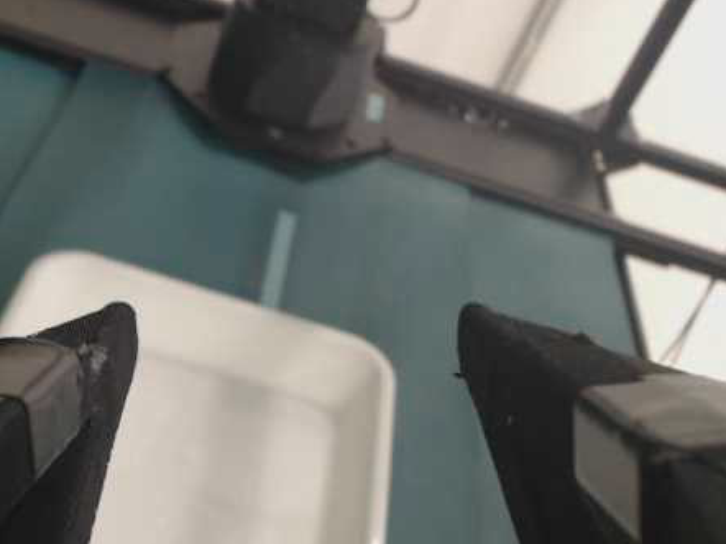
the spot at pixel (503, 130) depth estimate (centimeters):
97.0
real distance the spot at pixel (595, 288) to the spot at pixel (511, 196) (centimeters):
10.8
distance camera to the spot at pixel (362, 71) (centimeters):
82.2
the spot at pixel (266, 344) z distance from camera (centimeters):
61.1
the spot at pixel (597, 91) depth estimate (centimeters):
147.7
estimated depth of the spot at pixel (511, 196) (centimeters):
87.1
